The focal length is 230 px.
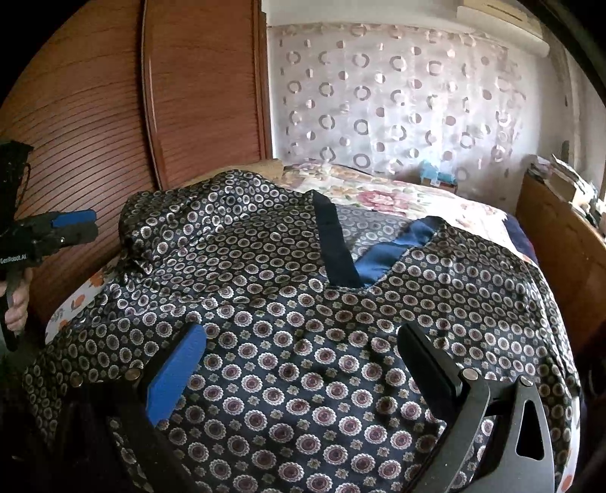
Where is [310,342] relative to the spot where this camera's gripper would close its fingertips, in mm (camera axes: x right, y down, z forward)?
(3, 39, 71)

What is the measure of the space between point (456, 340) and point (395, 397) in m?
0.095

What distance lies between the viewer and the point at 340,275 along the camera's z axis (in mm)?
272

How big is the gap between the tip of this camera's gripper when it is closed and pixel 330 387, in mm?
79

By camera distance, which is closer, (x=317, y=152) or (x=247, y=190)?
(x=247, y=190)

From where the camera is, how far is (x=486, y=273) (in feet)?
0.837

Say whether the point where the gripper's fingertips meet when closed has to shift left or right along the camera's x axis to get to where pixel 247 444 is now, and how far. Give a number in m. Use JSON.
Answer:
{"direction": "left", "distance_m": 0.043}

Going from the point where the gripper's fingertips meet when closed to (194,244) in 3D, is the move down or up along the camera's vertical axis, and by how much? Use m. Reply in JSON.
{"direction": "up", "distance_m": 0.056}

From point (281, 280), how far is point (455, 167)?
6.263 ft

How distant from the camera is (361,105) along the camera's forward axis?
5.224 ft

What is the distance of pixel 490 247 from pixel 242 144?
1166 millimetres

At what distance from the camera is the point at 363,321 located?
217mm

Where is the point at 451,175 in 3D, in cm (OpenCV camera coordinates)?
(118.2, -66.2, 156.6)

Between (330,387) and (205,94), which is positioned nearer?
(330,387)

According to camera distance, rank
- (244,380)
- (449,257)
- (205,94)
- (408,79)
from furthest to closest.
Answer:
(408,79) > (205,94) > (449,257) > (244,380)

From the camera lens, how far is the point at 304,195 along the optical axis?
458 mm

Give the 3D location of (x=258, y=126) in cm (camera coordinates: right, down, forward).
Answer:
(-26.5, -72.2, 115.5)

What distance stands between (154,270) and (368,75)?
1.988 m

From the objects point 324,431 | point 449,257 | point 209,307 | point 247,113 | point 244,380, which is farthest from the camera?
point 247,113

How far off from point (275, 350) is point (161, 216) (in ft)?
0.851

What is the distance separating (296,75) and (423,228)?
6.679 feet

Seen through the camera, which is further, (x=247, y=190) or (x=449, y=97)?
(x=449, y=97)

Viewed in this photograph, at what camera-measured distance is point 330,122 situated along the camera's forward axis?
1773 millimetres

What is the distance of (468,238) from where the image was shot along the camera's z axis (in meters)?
0.328

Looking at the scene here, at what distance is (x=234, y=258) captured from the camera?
303 millimetres

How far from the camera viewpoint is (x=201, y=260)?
0.302m

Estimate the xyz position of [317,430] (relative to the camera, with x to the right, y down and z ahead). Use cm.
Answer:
(0.8, 12.4, 13.5)
